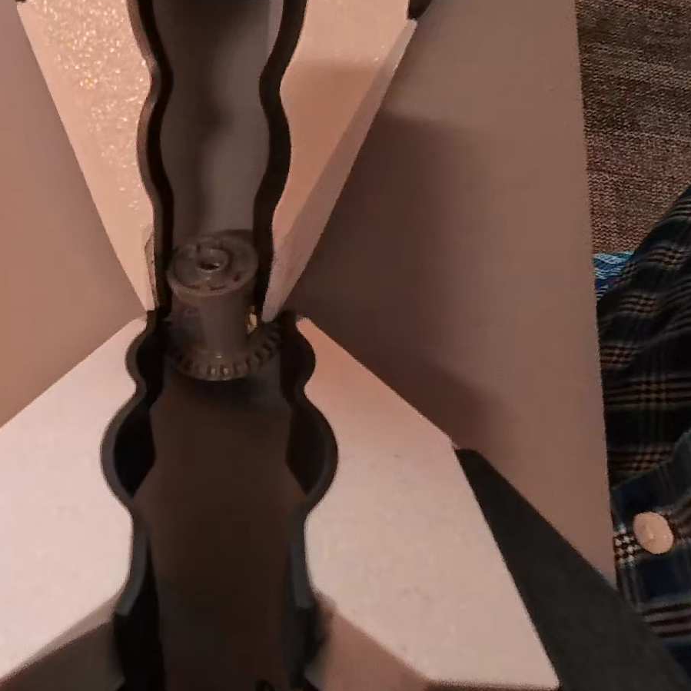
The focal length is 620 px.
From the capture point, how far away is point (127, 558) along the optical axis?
7.0 cm

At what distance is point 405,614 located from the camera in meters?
0.070

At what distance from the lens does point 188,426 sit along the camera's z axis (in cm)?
14.4

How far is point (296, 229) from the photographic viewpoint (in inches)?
5.00

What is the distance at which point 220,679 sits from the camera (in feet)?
0.428

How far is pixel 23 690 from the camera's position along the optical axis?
0.055 meters

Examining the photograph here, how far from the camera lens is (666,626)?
0.157 meters

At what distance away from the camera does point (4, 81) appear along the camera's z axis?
15.4cm

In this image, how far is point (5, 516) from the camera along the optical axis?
7.2 cm
